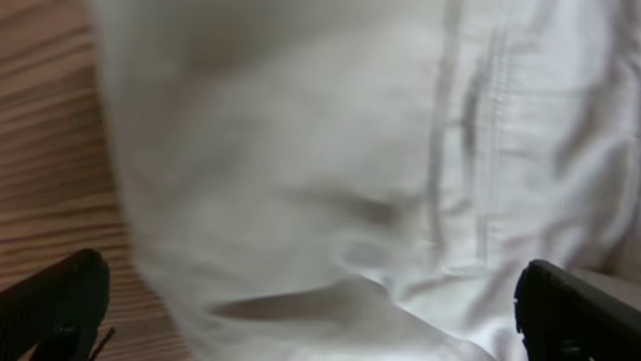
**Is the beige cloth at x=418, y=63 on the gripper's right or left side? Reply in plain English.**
Pretty sure it's right.

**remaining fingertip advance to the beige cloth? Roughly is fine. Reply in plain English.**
Roughly 5 inches.

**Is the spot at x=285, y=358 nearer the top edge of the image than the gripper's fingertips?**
No.

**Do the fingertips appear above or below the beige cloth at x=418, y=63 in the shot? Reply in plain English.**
The fingertips appear below the beige cloth at x=418, y=63 in the shot.

